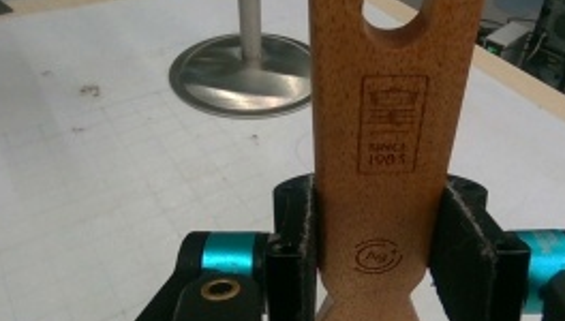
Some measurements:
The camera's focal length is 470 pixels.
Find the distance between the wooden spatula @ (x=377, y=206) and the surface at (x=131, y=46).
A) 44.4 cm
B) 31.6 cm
A
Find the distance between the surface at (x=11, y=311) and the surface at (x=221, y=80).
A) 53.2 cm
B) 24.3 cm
B
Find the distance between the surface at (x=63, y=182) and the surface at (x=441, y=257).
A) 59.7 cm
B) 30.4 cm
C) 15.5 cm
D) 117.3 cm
B
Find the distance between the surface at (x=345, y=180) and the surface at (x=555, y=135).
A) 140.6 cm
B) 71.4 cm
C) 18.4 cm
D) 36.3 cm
D
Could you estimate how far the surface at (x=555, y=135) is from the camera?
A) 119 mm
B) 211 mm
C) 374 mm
C
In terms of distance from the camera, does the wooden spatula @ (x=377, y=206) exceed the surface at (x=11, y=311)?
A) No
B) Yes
A
